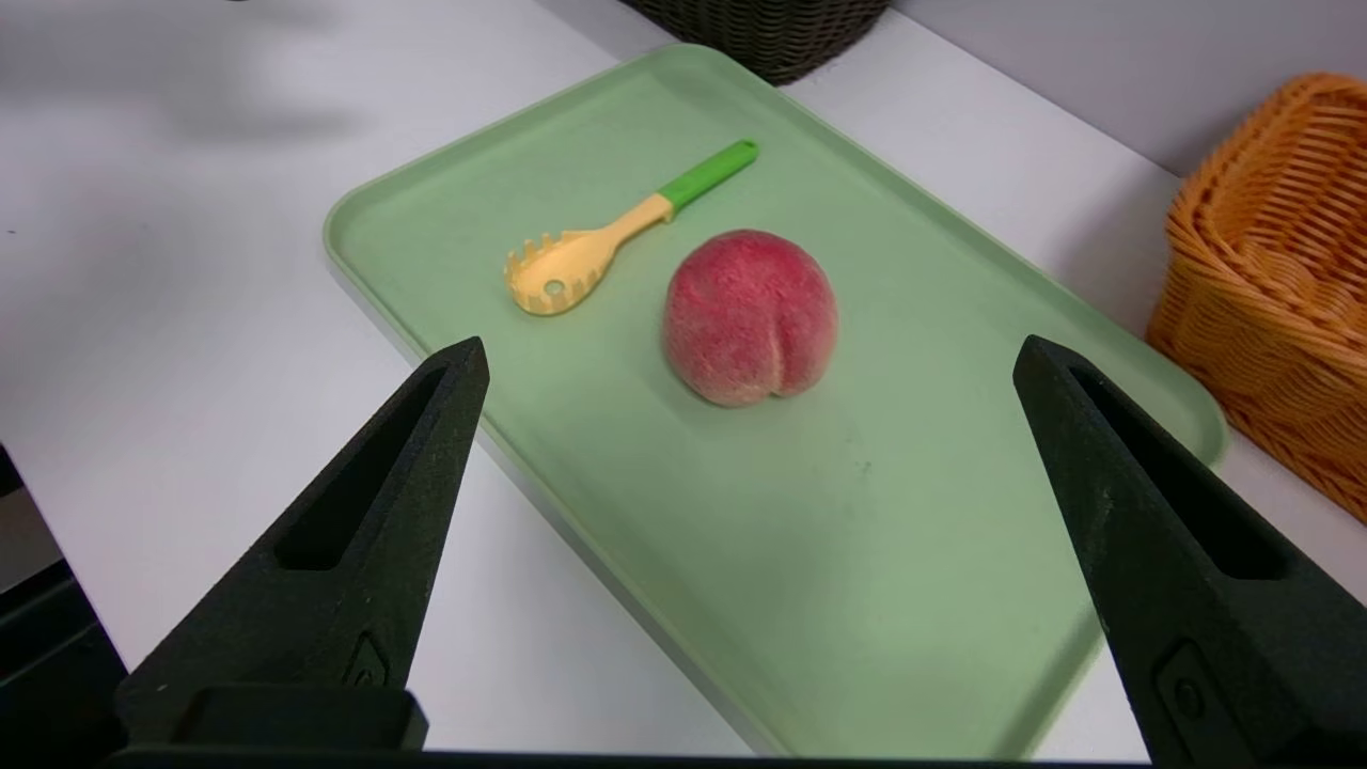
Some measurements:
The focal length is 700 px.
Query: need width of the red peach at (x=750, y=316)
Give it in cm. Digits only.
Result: 7.0
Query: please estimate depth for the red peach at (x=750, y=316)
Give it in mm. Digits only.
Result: 260
